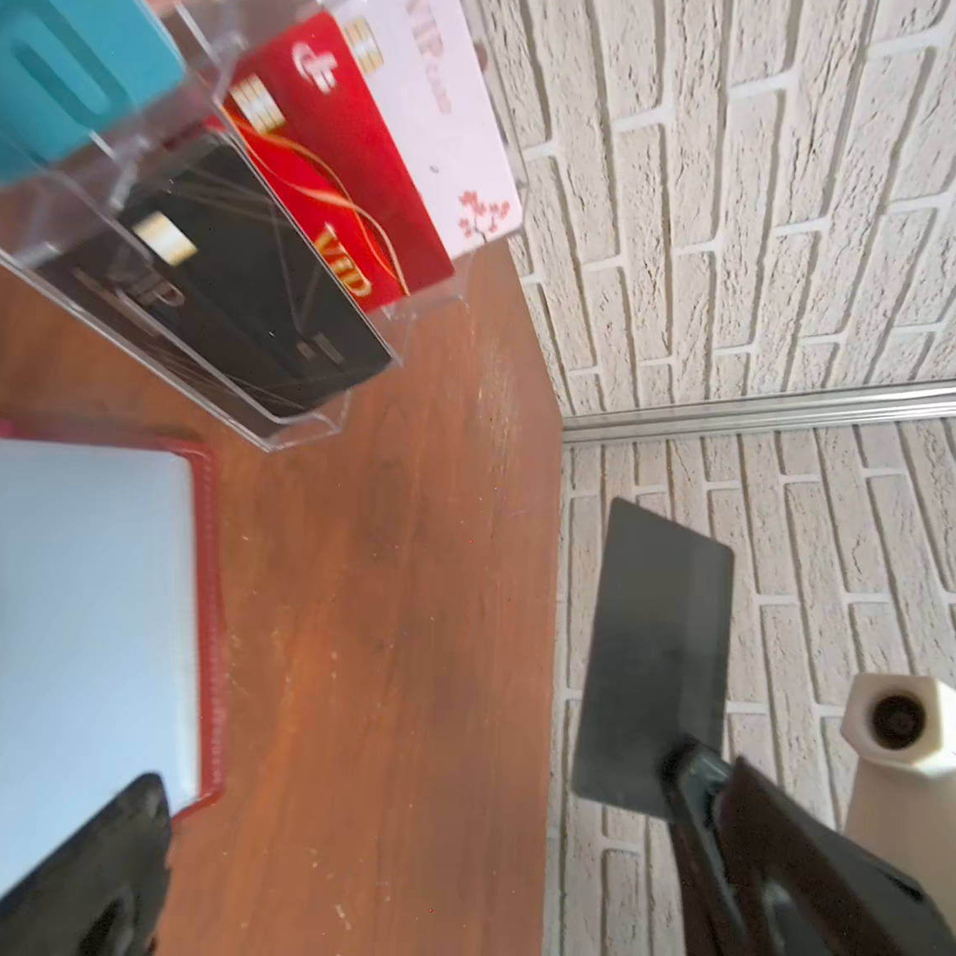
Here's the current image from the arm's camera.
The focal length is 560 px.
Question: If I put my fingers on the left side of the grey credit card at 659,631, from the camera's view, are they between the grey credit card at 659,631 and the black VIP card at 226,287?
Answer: yes

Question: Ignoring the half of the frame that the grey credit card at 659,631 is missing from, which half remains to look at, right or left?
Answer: right

